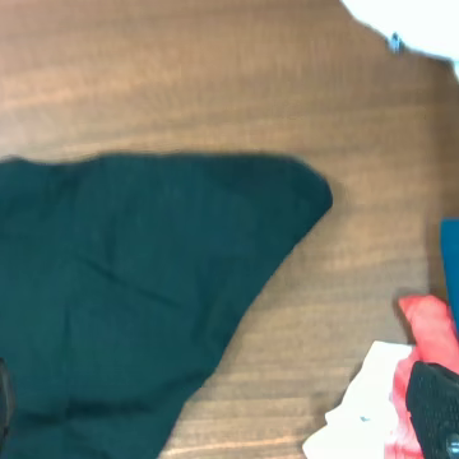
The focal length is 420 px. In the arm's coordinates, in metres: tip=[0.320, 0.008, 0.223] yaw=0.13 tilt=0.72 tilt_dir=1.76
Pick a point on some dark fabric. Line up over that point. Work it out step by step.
Dark fabric: pixel (84, 269)
Going straight down, the gripper lands at: (233, 359)
Error right in the image: about -0.126 m
Error up in the image: about 0.071 m
Image right, in the arm's axes = (cos(yaw), sin(yaw)) = (cos(0.13), sin(0.13)) = (0.992, 0.130)
Image up, in the arm's axes = (-sin(yaw), cos(yaw)) = (-0.130, 0.992)
Move = error right * image right + error up * image up = -0.126 * (0.992, 0.130) + 0.071 * (-0.130, 0.992) = (-0.134, 0.054) m
New position = tip + move = (0.320, 0.008) + (-0.134, 0.054) = (0.186, 0.062) m
Distance to move = sqrt((-0.134)^2 + 0.054^2) = 0.144 m
Already lined up (within 0.02 m)? 0.144 >= 0.02, so no
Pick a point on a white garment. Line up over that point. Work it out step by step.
White garment: pixel (362, 421)
Going straight down, the gripper lands at: (233, 359)
Error right in the image: about 0.092 m
Error up in the image: about -0.042 m
Image right, in the arm's axes = (cos(yaw), sin(yaw)) = (cos(0.13), sin(0.13)) = (0.992, 0.130)
Image up, in the arm's axes = (-sin(yaw), cos(yaw)) = (-0.130, 0.992)
Move = error right * image right + error up * image up = 0.092 * (0.992, 0.130) + (-0.042) * (-0.130, 0.992) = (0.097, -0.030) m
New position = tip + move = (0.320, 0.008) + (0.097, -0.030) = (0.417, -0.022) m
Distance to move = sqrt(0.097^2 + (-0.030)^2) = 0.102 m
Already lined up (within 0.02 m)? 0.102 >= 0.02, so no
